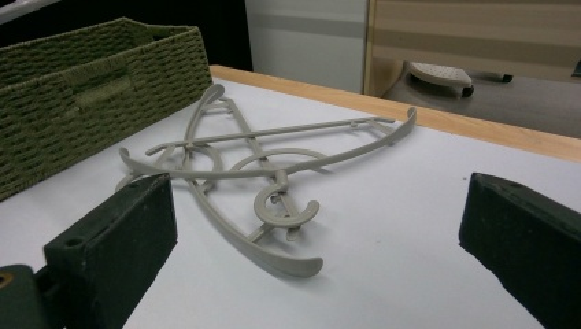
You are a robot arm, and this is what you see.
Between the surface at x=403, y=170 and the surface at x=461, y=63, the distance is 46.1 in.
The distance from the camera to the surface at x=461, y=63 is 49.5 in.
Seen from the camera, the surface at x=563, y=283 lies at a depth of 2.5 in.
The Euclidean distance from the surface at x=563, y=283 to the surface at x=178, y=302 measures 10.0 in.
Comparing the surface at x=333, y=206 and the surface at x=173, y=121, the smaller distance from the camera belongs to the surface at x=333, y=206.
By my estimate, the surface at x=178, y=302 is 9.7 in from the camera.
